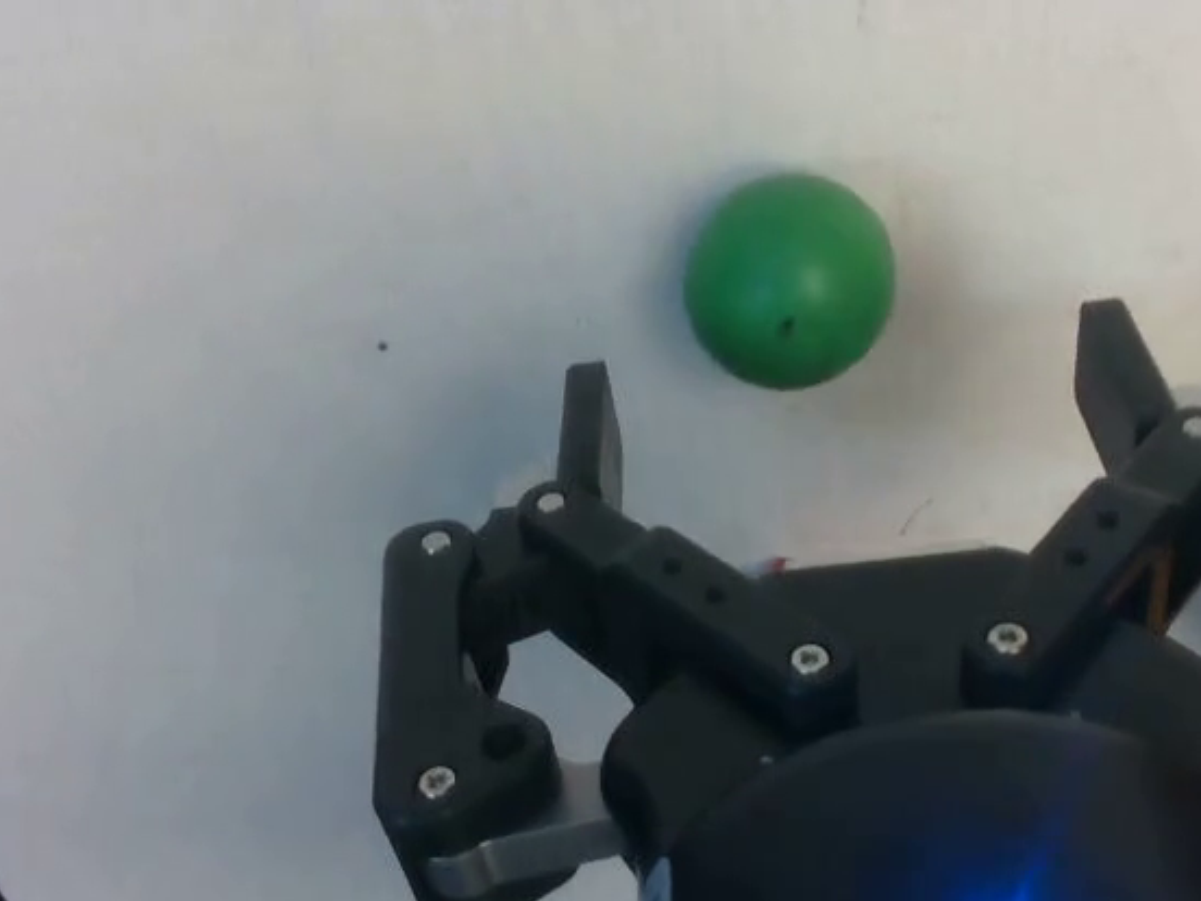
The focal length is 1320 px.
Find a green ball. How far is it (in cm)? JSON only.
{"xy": [790, 270], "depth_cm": 25.5}
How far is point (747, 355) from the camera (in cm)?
26.7
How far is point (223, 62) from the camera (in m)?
0.272
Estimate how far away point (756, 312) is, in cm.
25.9
